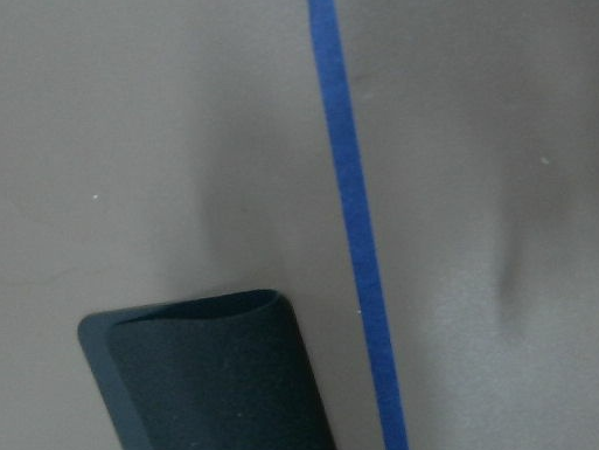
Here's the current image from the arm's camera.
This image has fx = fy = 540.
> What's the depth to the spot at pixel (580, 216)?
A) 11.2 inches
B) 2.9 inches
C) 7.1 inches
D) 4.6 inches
C
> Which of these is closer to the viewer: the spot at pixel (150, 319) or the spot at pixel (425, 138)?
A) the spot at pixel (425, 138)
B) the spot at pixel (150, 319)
A
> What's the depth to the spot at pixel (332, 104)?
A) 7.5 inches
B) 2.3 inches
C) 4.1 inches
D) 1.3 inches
A
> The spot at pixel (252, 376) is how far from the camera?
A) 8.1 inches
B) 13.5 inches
A
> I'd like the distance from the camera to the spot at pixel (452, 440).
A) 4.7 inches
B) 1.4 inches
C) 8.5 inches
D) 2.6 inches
C
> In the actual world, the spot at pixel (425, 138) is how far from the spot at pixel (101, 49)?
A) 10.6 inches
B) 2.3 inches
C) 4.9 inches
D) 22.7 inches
C
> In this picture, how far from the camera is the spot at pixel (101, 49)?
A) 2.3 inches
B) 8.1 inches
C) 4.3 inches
B
